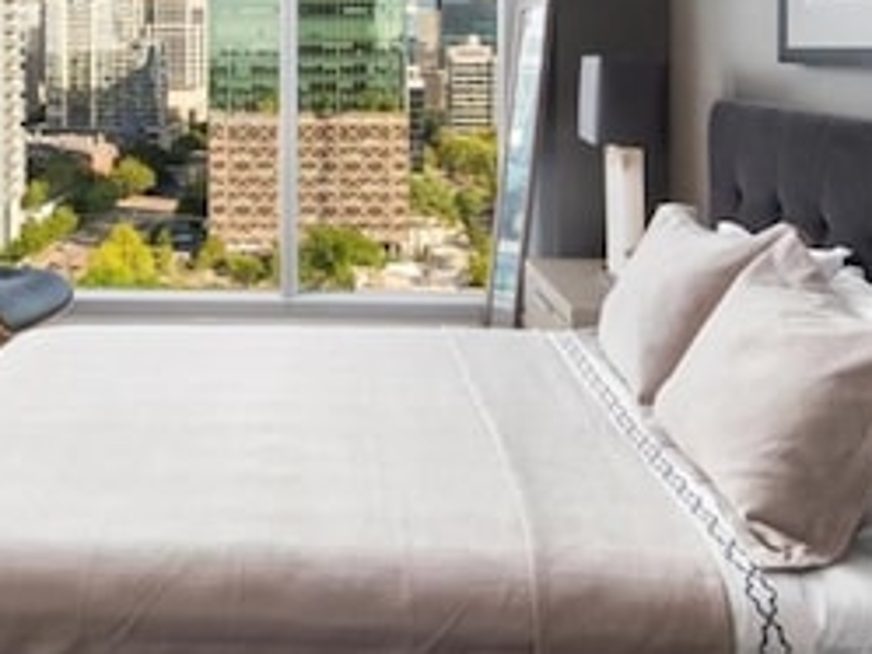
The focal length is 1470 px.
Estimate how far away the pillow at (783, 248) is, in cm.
267.8
